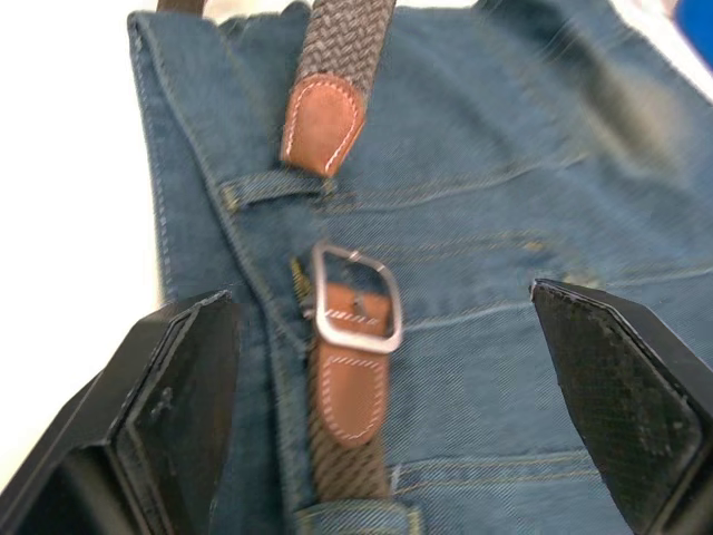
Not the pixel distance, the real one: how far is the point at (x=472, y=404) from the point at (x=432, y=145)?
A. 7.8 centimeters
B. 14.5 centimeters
B.

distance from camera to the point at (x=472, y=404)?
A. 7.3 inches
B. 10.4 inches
A.

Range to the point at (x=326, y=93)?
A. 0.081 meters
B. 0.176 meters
B.

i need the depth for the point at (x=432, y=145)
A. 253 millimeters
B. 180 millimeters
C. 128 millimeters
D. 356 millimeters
A.

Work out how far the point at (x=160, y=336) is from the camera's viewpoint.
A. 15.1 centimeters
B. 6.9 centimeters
B.

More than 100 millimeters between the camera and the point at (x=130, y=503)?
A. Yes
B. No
B.

